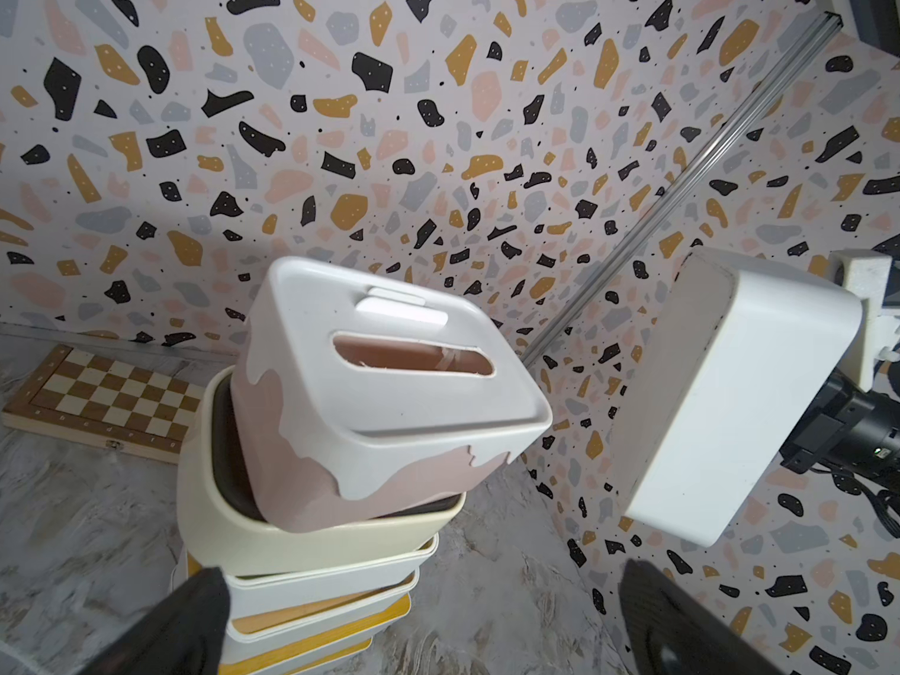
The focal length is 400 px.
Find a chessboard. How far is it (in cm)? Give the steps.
Position in the image: (89, 399)
Edges: (93, 445), (112, 359)
Apparent size = sqrt((112 - 93)**2 + (445 - 359)**2) = 88 px
Real size ~ 12.4 cm
Depth = focal length * real size / apparent size = 400 * 12.4 / 88 = 56.4 cm
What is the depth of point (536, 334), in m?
1.075
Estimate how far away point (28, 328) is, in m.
0.599
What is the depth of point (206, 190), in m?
0.558
